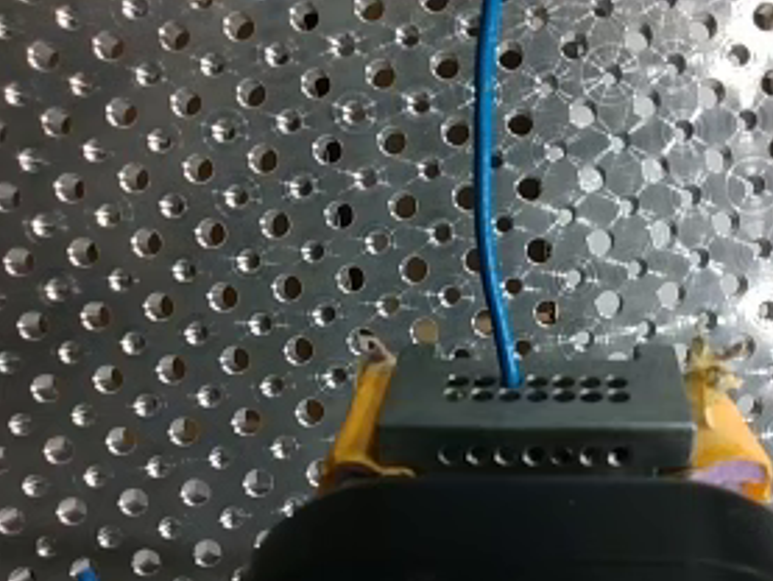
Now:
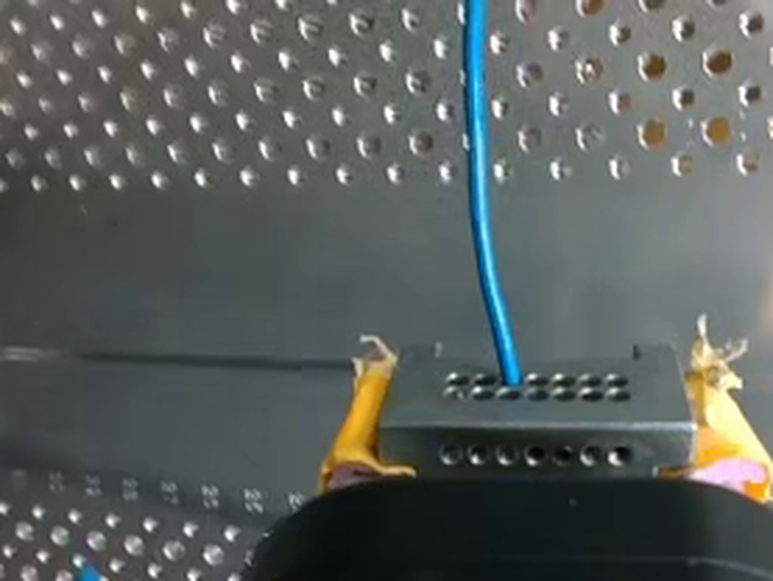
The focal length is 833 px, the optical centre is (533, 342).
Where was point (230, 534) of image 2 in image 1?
out of view
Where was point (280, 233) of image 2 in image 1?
out of view
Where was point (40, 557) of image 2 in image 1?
out of view
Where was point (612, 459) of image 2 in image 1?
moved
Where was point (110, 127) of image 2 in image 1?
out of view
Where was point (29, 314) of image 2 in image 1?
out of view
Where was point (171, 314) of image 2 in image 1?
out of view
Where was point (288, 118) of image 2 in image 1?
out of view
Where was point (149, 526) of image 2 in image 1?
out of view
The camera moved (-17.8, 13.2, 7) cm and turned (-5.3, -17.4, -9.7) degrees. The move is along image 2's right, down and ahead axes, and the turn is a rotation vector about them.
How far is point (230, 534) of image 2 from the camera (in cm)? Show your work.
Match in image 1: out of view, so can't triangulate
Depth: about 34.1 cm
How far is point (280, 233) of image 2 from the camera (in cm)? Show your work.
Match in image 1: out of view, so can't triangulate
Depth: about 31.2 cm
